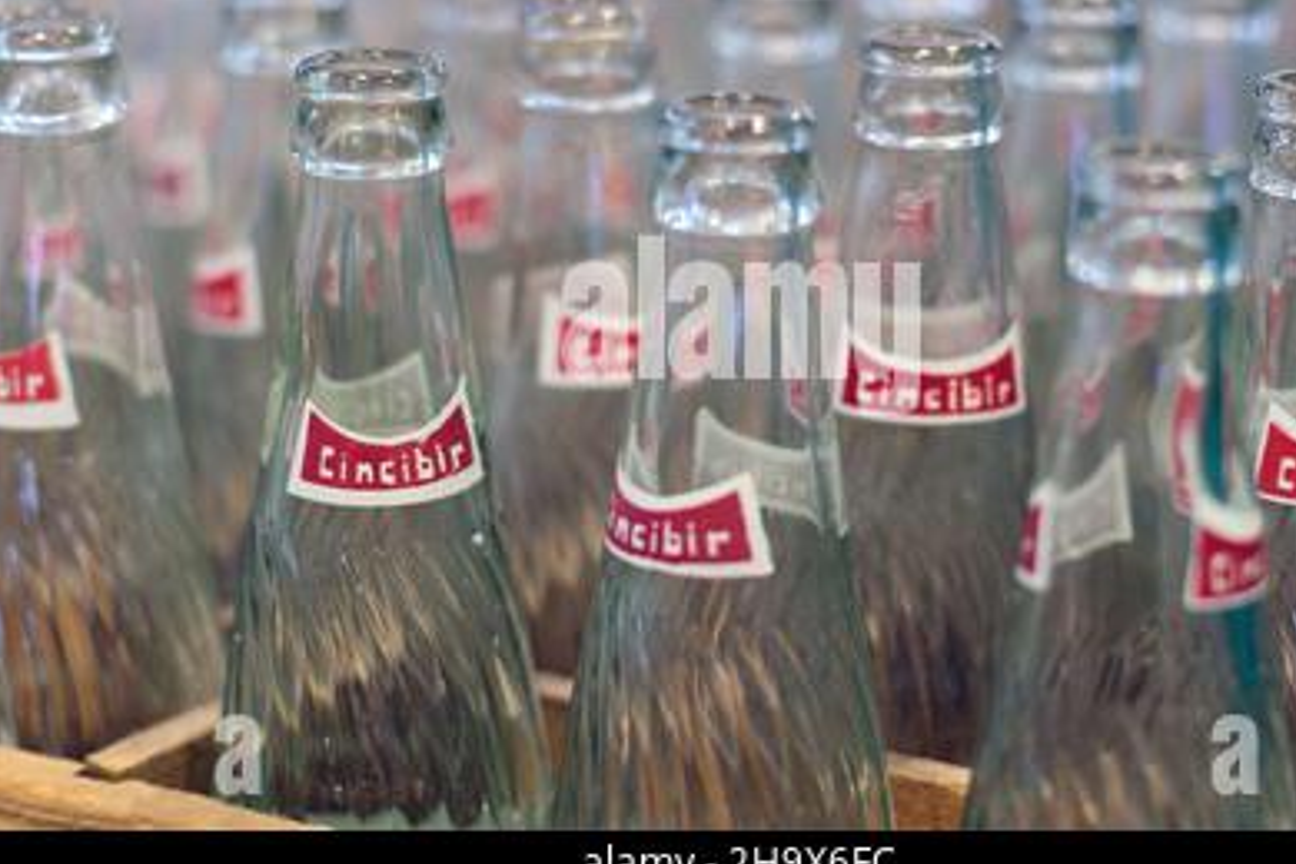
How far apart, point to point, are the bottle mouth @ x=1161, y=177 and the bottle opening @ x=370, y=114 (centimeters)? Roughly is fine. 15cm
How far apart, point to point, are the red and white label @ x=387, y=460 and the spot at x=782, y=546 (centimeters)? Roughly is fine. 8cm
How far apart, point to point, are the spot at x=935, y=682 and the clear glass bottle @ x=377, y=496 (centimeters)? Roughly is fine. 13cm
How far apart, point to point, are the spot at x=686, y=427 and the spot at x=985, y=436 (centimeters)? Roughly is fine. 11cm
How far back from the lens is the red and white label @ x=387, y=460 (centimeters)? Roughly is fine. 77cm
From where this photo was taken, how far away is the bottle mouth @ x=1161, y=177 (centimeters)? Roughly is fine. 69cm
